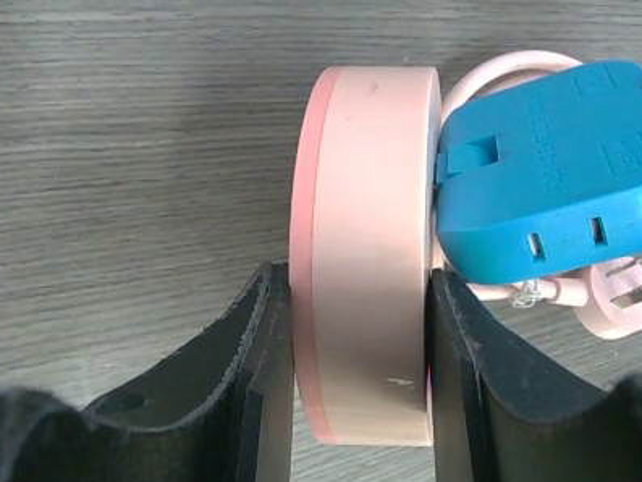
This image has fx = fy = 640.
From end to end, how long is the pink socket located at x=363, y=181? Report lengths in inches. 3.4 inches
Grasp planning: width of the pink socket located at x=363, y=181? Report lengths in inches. 1.1 inches
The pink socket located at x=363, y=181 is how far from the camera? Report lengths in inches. 5.1 inches
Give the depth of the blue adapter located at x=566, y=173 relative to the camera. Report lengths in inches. 5.2 inches
